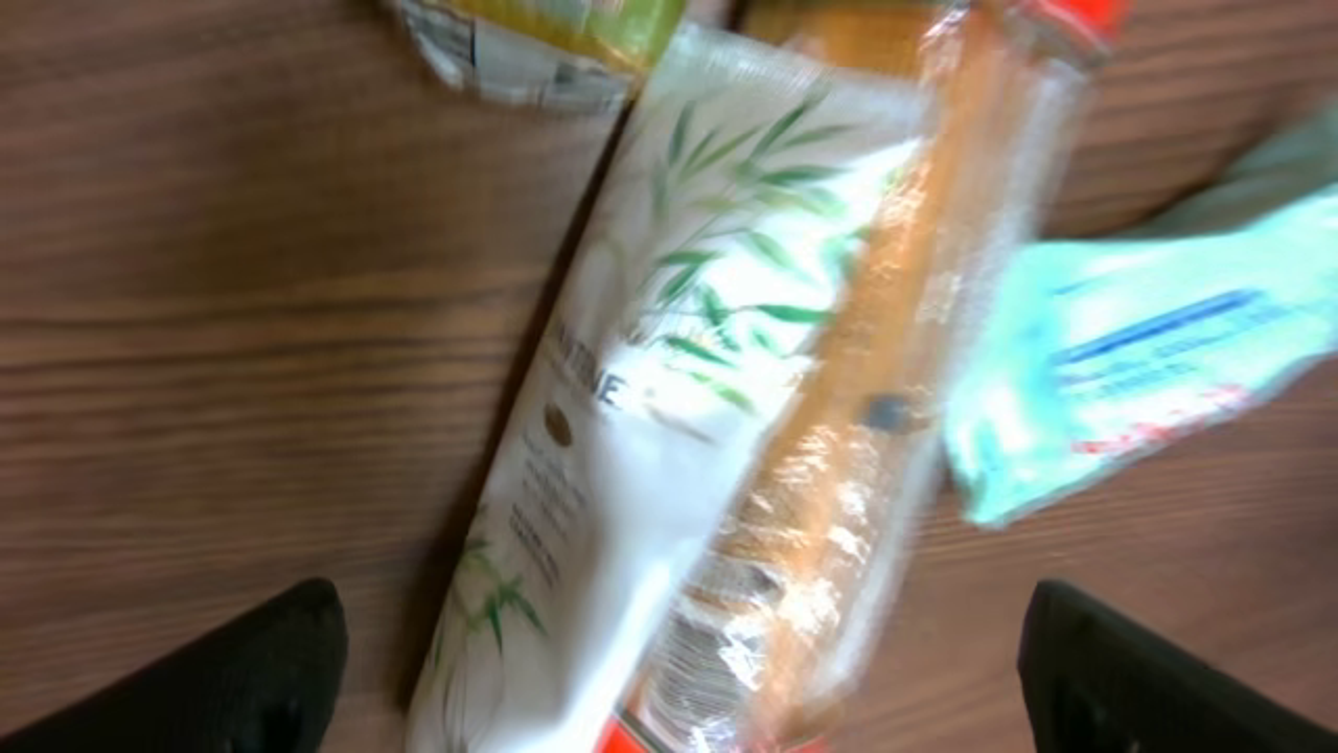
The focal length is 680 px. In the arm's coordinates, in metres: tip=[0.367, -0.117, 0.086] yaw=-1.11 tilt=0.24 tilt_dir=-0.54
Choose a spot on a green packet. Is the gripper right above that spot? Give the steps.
Green packet: pixel (1159, 325)
Where the gripper would land: (623, 479)
Error right in the image ≈ 0.139 m
Error up in the image ≈ 0.022 m
Image right, in the arm's axes = (cos(yaw), sin(yaw)) = (cos(-1.11), sin(-1.11)) = (0.445, -0.896)
Image up, in the arm's axes = (-sin(yaw), cos(yaw)) = (0.896, 0.445)
Move = error right * image right + error up * image up = 0.139 * (0.445, -0.896) + 0.022 * (0.896, 0.445) = (0.082, -0.115) m
Goal = tip + move = (0.367, -0.117) + (0.082, -0.115) = (0.449, -0.232) m
Distance to move = sqrt(0.082^2 + (-0.115)^2) = 0.141 m
Lined up (within 0.02 m)? 0.141 >= 0.02, so no
